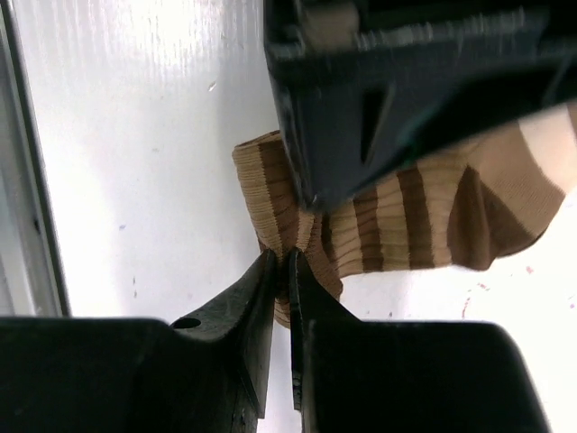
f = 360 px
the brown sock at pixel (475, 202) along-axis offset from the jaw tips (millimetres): 29
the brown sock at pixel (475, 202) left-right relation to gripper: right
